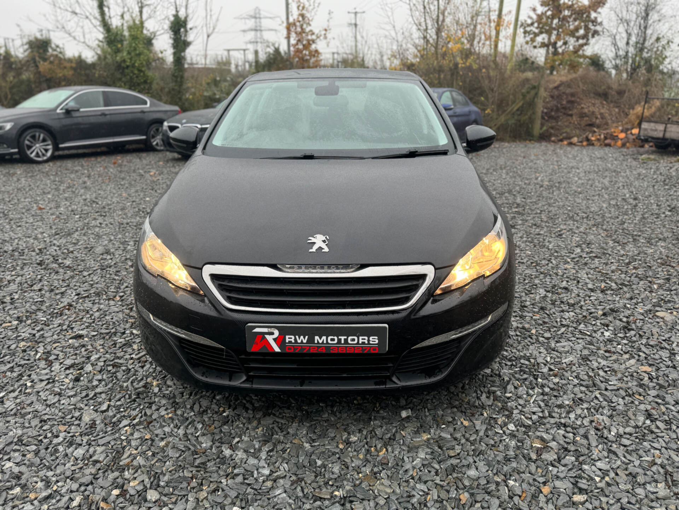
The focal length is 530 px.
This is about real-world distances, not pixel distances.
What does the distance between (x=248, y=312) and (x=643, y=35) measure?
116ft

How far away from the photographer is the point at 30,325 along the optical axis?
137 inches

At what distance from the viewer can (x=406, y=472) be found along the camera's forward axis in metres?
2.13

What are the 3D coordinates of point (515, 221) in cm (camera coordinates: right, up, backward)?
(206, 39, -615)

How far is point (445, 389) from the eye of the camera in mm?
2674

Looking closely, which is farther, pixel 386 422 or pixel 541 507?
pixel 386 422

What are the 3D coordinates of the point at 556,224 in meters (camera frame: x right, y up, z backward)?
(2.48, 0.35, -6.00)

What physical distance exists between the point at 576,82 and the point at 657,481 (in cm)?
1857

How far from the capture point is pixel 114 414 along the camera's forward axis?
2512 mm

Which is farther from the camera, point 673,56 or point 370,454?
point 673,56

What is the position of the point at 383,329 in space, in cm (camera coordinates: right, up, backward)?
(17, -29, -209)

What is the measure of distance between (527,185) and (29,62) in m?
17.2

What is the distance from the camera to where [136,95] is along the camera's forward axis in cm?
1204

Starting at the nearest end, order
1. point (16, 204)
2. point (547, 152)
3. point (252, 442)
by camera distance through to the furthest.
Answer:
1. point (252, 442)
2. point (16, 204)
3. point (547, 152)

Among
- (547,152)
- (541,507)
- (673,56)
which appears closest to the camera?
(541,507)

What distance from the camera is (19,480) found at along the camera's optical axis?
2.09 meters

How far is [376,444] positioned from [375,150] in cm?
166

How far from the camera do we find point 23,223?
6.20 meters

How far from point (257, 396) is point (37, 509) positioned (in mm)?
995

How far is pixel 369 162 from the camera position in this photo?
117 inches

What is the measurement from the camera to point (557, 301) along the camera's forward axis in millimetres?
3803

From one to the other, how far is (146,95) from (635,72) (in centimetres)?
1659
